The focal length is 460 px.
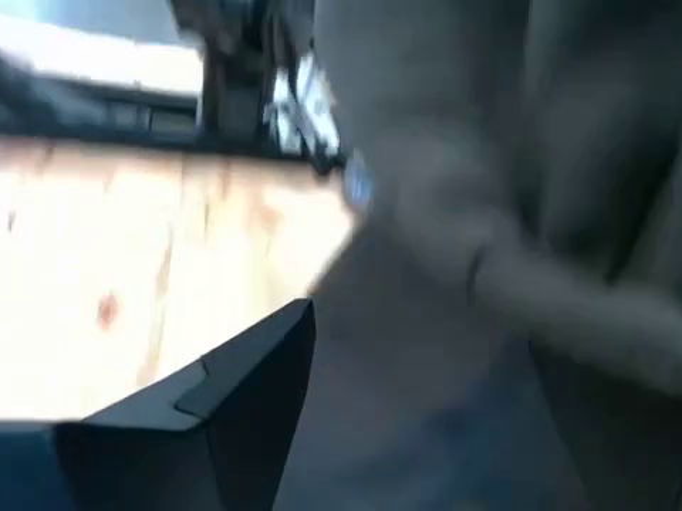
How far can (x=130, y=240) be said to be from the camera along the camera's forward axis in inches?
11.81

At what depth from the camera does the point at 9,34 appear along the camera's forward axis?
395 millimetres

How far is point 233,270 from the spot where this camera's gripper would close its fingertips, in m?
0.21

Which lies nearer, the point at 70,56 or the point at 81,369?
the point at 81,369

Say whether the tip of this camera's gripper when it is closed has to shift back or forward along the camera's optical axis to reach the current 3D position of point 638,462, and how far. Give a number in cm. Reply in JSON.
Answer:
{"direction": "back", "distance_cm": 4.2}

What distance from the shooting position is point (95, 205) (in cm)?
31.4

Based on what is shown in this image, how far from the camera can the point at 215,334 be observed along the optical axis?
0.27 m

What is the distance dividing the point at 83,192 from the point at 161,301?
10.7cm

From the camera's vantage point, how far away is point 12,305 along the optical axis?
251mm

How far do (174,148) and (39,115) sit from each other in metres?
0.09

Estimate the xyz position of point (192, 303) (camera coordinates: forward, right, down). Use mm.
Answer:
(279, -87, 28)

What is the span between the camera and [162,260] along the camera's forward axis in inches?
11.63

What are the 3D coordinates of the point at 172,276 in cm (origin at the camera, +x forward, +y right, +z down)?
(28.9, -10.2, 1.3)

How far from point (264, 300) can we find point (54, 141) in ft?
0.66

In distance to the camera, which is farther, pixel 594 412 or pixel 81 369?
pixel 81 369

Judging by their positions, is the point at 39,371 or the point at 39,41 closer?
the point at 39,371

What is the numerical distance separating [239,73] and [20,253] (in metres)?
0.19

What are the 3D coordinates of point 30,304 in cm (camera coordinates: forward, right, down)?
(25.4, -16.3, 2.6)

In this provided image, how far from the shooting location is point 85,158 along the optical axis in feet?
1.13

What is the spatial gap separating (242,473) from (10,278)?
249 millimetres

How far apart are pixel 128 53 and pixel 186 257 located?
243 mm

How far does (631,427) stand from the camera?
0.221 feet

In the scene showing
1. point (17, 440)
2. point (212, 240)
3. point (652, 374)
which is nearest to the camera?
point (17, 440)

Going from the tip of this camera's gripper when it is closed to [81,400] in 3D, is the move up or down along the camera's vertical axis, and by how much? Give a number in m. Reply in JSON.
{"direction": "down", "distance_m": 0.050}

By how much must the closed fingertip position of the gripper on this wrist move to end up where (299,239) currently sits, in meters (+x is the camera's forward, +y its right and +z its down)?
(0.231, -0.048, -0.031)

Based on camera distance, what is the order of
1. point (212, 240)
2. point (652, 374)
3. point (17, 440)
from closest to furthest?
point (17, 440) < point (652, 374) < point (212, 240)

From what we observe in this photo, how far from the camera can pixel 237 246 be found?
319 mm
